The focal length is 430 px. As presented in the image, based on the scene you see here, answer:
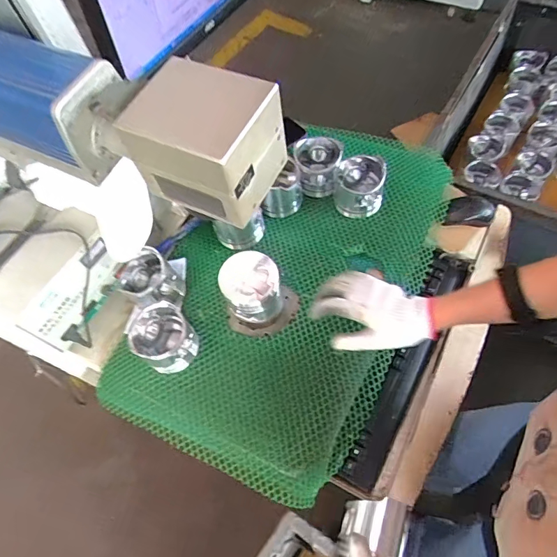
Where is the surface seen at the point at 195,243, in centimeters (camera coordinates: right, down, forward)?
(-15.8, -6.6, 82.6)

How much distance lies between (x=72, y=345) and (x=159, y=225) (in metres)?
0.269

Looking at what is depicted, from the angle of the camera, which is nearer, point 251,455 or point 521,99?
point 251,455

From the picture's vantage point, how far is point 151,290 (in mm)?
721

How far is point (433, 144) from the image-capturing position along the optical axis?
1.018 metres

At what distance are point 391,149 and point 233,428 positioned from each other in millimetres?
610

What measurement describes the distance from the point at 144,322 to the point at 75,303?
0.139 meters

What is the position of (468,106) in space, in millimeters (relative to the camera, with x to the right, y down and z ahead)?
(514, -465, 1175)

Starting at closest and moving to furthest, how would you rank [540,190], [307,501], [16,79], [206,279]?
[16,79] → [307,501] → [206,279] → [540,190]

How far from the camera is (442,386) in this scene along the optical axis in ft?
2.393

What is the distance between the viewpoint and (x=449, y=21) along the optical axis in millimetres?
2085

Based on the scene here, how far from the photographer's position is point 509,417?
25.87 inches

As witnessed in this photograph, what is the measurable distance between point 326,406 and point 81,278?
0.443m

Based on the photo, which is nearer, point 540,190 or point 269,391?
point 269,391

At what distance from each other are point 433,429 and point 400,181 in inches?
17.81

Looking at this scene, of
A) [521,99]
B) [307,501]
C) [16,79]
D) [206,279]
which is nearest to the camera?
[16,79]

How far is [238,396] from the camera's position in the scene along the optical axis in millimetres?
681

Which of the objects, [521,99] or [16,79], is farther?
[521,99]

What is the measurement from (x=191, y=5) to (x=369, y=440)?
75.2 centimetres

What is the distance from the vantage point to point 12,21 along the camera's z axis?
507 mm

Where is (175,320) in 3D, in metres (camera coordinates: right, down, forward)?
(-0.168, 0.068, 0.711)

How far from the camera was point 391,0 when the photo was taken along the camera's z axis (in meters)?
2.157

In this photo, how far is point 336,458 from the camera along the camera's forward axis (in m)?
0.645
